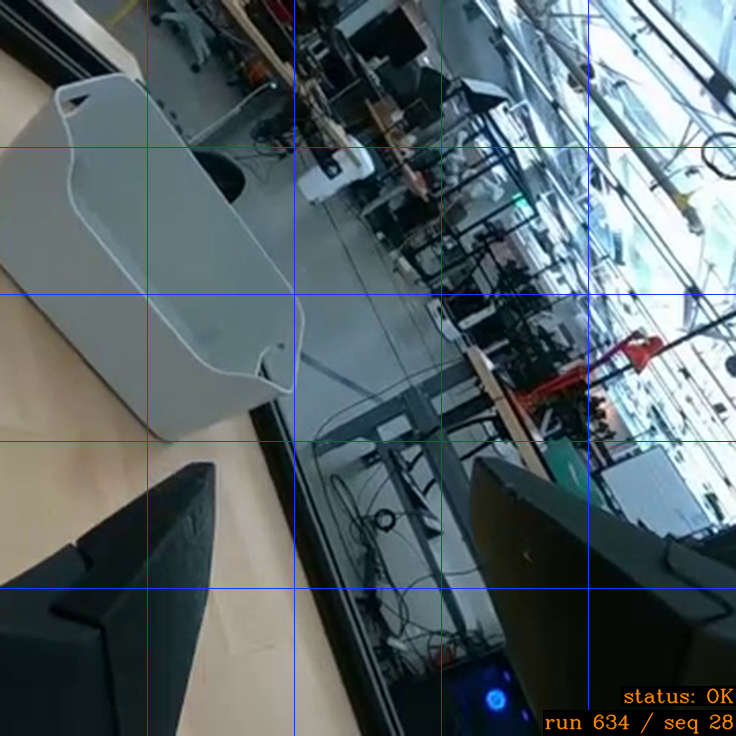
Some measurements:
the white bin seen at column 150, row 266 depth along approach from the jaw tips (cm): 36
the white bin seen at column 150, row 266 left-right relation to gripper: left
